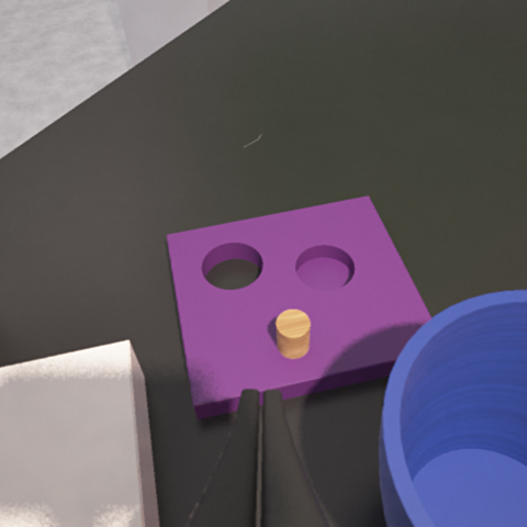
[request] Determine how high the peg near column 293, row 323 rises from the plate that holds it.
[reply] 16 mm
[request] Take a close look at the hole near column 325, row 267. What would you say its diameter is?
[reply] 28 mm
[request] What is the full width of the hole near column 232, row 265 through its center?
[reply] 29 mm
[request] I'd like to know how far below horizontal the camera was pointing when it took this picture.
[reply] 50°
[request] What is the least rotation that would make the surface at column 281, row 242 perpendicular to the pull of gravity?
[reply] 0°
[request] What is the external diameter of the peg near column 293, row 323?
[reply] 13 mm
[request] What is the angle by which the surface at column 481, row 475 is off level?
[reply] 0°
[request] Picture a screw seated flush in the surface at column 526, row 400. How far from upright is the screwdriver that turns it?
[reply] 79°
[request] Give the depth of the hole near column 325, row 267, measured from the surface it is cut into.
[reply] 9 mm
